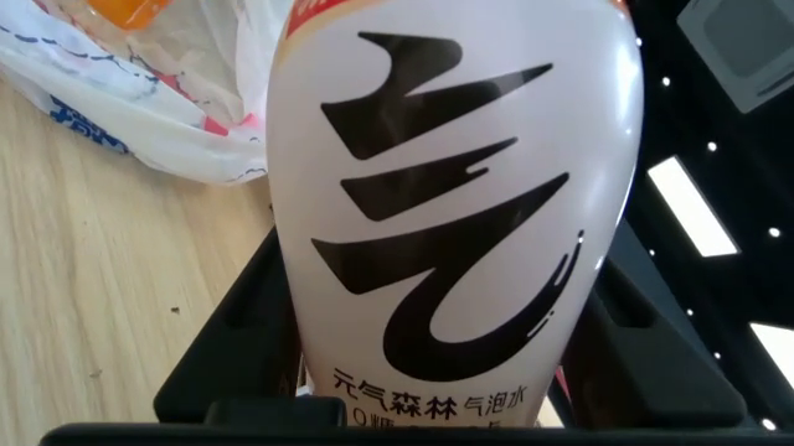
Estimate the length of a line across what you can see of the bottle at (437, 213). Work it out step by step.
Physical size: about 6.3 cm
Endpoints: (274, 213), (620, 213)
Size in the image = 620 - 274 = 346 px
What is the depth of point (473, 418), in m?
0.081
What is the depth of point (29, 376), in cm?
14.9
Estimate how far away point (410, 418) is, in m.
0.080
